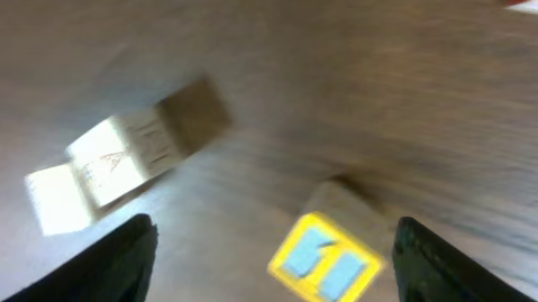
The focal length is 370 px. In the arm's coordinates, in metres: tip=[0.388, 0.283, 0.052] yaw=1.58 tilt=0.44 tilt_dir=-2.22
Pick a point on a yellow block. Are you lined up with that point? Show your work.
Yellow block: at (326, 265)
Spot straight below the gripper: (323, 163)
Offset right in the image ≈ 0.009 m
Offset up in the image ≈ -0.026 m
Image right, in the arm's axes = (cos(yaw), sin(yaw)) = (cos(1.58), sin(1.58)) = (-0.009, 1.000)
Image up, in the arm's axes = (-sin(yaw), cos(yaw)) = (-1.000, -0.009)
Move = offset right * image right + offset up * image up = 0.009 * (-0.009, 1.000) + (-0.026) * (-1.000, -0.009) = (0.026, 0.009) m
New position = tip + move = (0.388, 0.283) + (0.026, 0.009) = (0.414, 0.292) m
Distance to move = sqrt(0.026^2 + 0.009^2) = 0.028 m
Lined up (within 0.02 m)? 0.028 >= 0.02, so no
